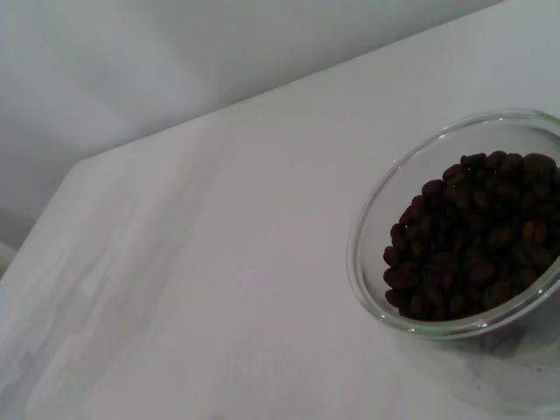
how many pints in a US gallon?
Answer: 8 pints
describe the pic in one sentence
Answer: A clear glass container of dark brown beans that look like coffee beans sits on a pale surface, partly cut off at the right edge, with a plain whitish wall behind.
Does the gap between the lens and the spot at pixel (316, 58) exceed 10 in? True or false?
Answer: True
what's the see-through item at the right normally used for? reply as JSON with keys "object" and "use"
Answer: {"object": "clear glass container", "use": "holding food, drinks or dry goods"}
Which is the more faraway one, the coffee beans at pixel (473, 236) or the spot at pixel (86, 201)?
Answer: The spot at pixel (86, 201)
